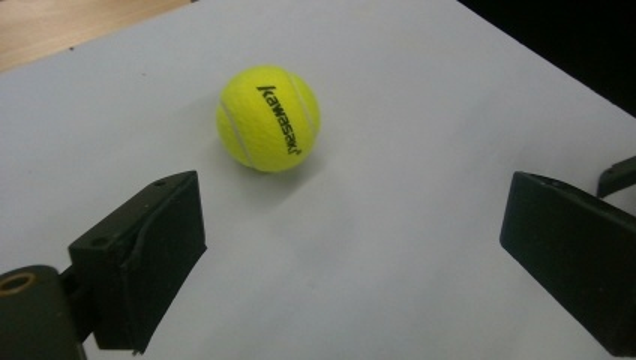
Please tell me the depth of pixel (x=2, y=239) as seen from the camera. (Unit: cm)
17.7 centimetres
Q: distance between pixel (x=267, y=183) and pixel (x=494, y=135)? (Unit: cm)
22.1 centimetres
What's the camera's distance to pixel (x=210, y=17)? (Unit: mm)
297 millimetres
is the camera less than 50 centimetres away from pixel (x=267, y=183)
yes
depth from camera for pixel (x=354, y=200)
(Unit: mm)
237 millimetres
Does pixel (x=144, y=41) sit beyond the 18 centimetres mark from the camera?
yes
